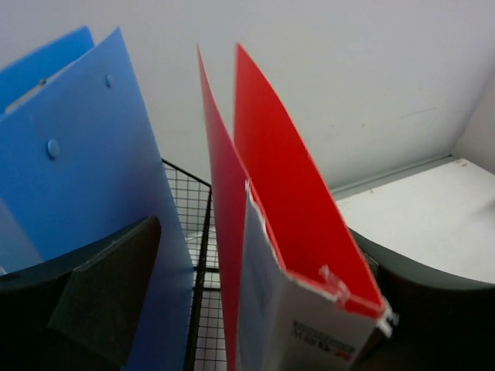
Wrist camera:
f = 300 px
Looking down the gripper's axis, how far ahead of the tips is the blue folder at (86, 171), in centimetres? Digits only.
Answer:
1.0
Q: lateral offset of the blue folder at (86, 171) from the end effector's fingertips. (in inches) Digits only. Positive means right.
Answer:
-2.7
